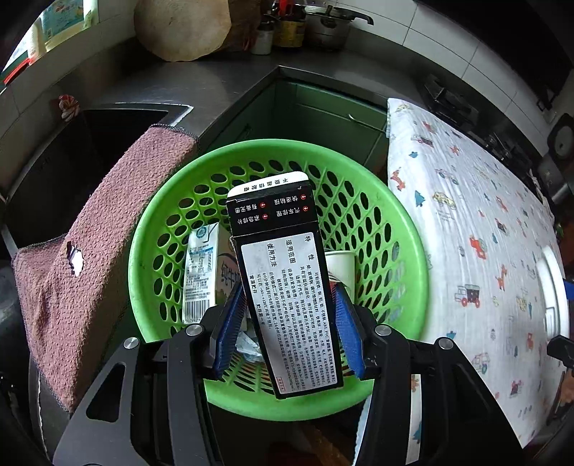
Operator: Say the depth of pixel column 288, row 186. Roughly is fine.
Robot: Close to 10 centimeters.
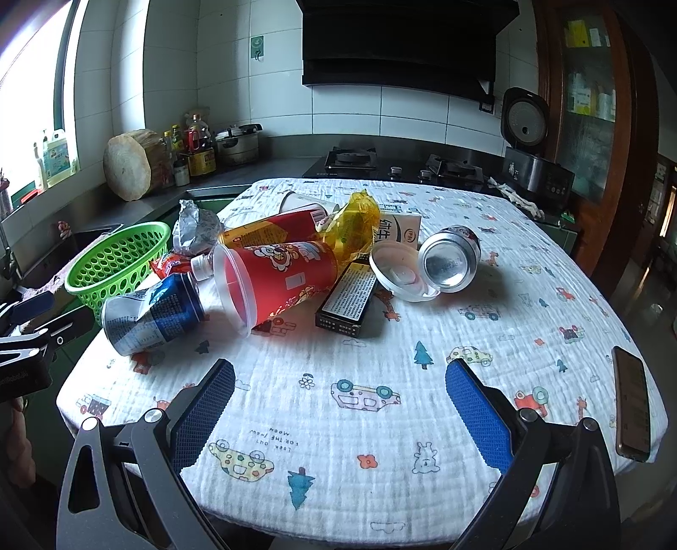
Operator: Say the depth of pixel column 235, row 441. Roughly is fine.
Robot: Close to 16 centimeters.
